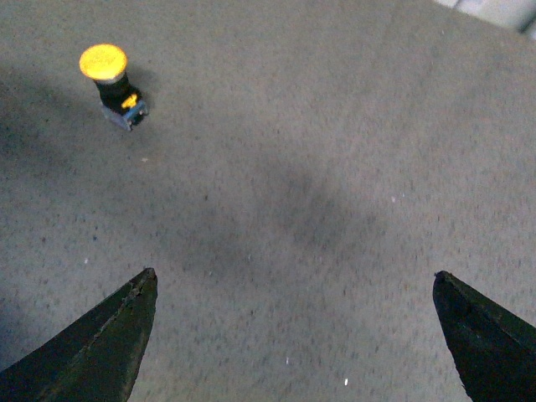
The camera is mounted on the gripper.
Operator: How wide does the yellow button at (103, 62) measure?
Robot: around 3.7 cm
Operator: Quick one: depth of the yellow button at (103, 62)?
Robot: around 27.5 cm
